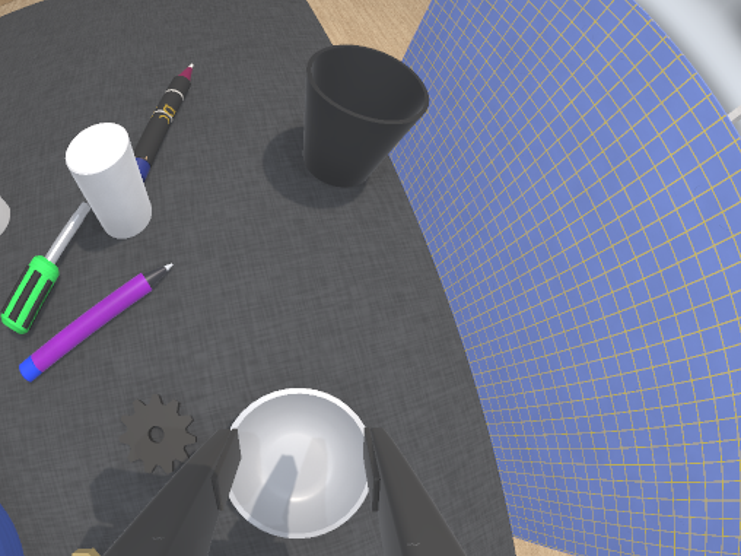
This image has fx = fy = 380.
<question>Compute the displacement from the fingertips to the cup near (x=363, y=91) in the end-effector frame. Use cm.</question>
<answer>right: 3.7 centimeters, up: 18.0 centimeters, forward: 15.5 centimeters</answer>
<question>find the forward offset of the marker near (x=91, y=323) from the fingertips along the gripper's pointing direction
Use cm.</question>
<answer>about 7.2 centimeters</answer>
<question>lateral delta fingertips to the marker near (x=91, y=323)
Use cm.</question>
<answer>left: 12.9 centimeters</answer>
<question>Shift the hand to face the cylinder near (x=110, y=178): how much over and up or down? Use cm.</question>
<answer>left: 10.3 centimeters, up: 10.7 centimeters</answer>
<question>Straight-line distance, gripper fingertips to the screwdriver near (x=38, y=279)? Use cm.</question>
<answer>about 18.8 centimeters</answer>
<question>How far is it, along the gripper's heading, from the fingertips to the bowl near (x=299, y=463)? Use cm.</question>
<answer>about 6.6 centimeters</answer>
